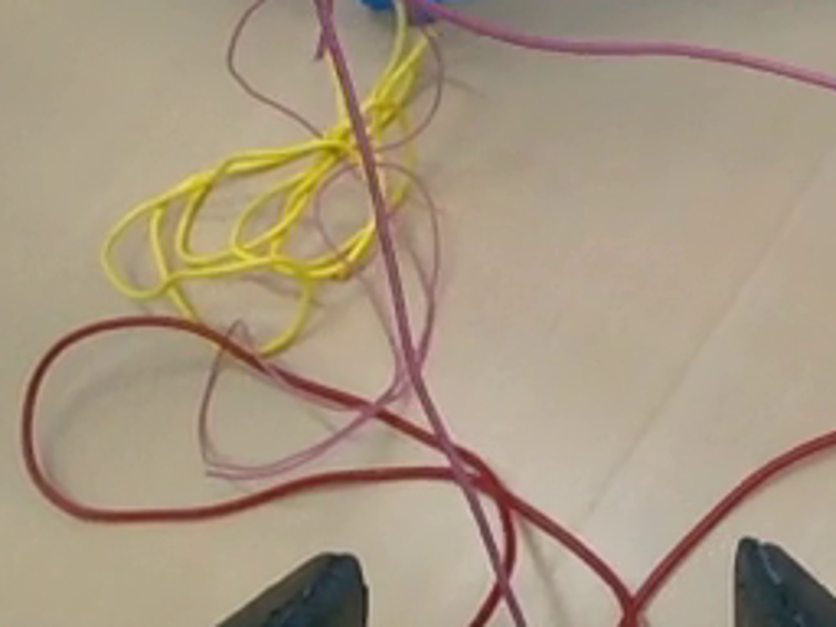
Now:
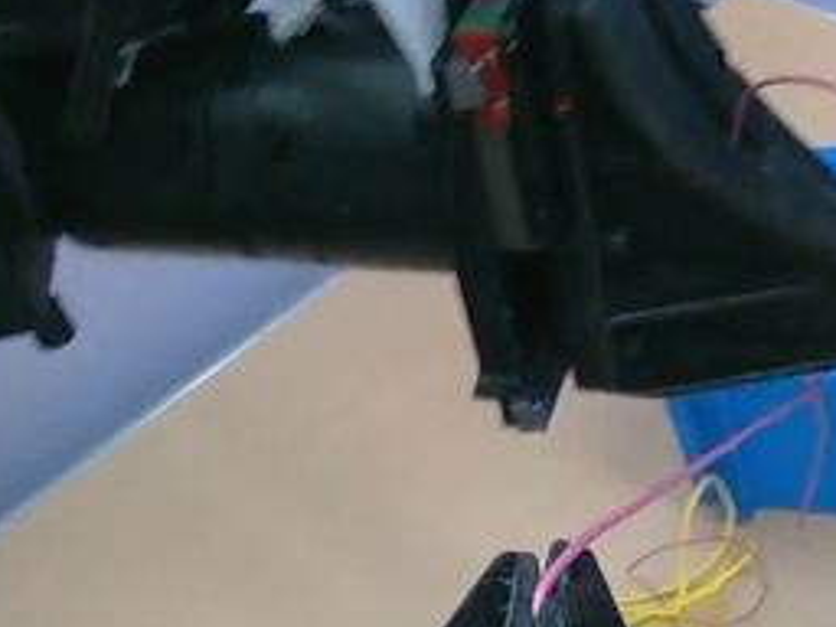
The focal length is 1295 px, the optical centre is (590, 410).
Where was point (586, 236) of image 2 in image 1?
out of view
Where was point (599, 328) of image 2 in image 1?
out of view
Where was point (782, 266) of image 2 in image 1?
out of view
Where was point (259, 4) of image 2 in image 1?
out of view
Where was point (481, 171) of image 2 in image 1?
out of view
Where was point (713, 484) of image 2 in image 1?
out of view
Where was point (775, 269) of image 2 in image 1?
out of view
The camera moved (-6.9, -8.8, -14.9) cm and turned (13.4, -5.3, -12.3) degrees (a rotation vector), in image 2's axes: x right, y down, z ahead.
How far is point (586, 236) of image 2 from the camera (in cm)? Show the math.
Same point in image 1: out of view, so can't triangulate
Depth by eye ≈ 26.0 cm
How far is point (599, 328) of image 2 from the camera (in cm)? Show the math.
Same point in image 1: out of view, so can't triangulate
Depth by eye ≈ 27.9 cm
